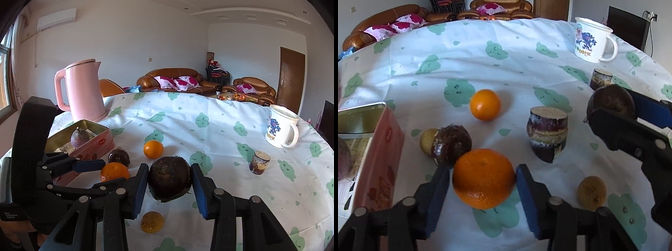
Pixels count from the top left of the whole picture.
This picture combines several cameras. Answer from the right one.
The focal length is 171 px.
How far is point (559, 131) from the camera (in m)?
0.14
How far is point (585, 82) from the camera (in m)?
0.26
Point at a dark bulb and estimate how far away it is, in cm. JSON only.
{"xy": [451, 145], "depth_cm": 13.5}
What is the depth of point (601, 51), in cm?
30.2
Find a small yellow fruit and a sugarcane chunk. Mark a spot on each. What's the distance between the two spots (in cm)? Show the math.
Small yellow fruit: at (426, 141), depth ≈ 15.2 cm
Sugarcane chunk: at (548, 134), depth ≈ 13.9 cm
Difference in the image plane ≈ 10.9 cm
Depth difference = 15.2 - 13.9 = 1.3 cm
Straight-line distance = sqrt(difference in the image plane^2 + depth difference^2) = sqrt(10.9^2 + 1.3^2) = 11.0 cm
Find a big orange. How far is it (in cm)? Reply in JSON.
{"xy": [484, 178], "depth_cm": 10.8}
